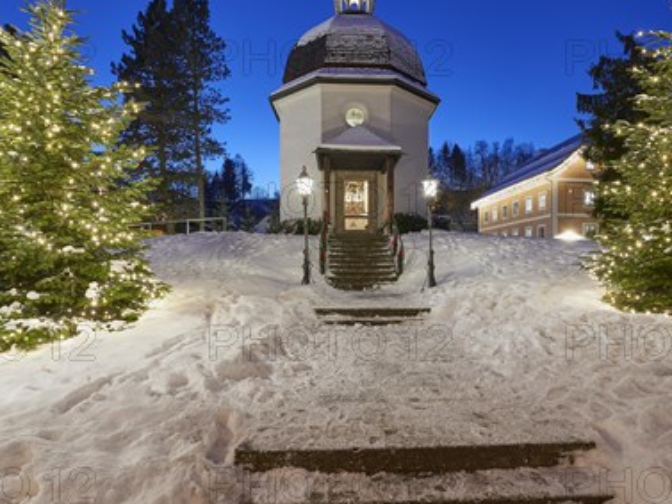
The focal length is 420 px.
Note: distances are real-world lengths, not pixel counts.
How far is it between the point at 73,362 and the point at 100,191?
3.90m

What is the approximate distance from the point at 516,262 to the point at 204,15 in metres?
29.8

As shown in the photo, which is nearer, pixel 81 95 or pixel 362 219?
pixel 81 95

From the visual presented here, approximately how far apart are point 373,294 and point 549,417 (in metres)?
7.20

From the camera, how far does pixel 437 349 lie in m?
7.49

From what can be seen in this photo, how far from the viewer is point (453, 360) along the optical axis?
692 centimetres

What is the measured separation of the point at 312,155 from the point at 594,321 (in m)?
15.6

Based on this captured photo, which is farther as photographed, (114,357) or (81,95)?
(81,95)

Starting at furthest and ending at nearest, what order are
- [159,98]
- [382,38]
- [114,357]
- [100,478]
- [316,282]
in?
1. [159,98]
2. [382,38]
3. [316,282]
4. [114,357]
5. [100,478]

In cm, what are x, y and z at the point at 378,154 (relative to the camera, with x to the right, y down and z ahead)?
(197, -422, 1780)

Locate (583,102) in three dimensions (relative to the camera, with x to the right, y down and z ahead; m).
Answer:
(10.83, -6.51, 16.89)

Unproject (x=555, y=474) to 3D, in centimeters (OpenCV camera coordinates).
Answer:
(212, 214, 379)

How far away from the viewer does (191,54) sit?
99.3 feet

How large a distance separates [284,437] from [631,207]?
812 cm

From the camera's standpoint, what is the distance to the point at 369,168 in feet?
62.2

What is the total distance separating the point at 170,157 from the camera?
99.4 feet

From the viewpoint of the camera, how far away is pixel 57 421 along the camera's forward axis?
486 cm

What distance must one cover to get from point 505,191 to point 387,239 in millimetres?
21907

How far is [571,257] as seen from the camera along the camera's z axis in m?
13.2

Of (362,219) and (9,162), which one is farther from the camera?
(362,219)

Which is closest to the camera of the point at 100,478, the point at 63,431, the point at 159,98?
the point at 100,478

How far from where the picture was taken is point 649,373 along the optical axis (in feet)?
16.6

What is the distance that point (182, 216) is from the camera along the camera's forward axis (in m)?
31.6
